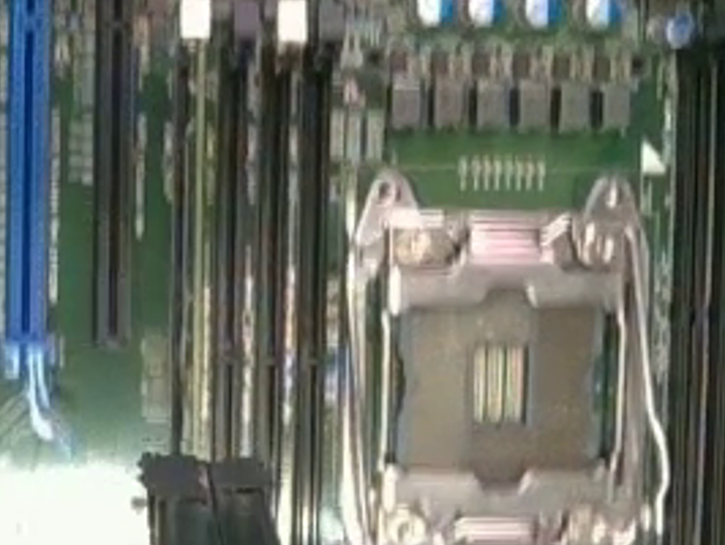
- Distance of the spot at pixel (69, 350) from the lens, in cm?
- It's 25.5 centimeters away.
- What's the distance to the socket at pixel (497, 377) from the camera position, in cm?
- Somewhere near 27.8 centimeters.
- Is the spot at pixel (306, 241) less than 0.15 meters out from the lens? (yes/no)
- No.
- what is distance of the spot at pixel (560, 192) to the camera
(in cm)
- Around 27.8 centimeters.
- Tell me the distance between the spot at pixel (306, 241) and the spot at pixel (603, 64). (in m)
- They're about 0.086 meters apart.
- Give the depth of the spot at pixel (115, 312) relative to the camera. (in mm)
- It's roughly 255 millimeters from the lens.
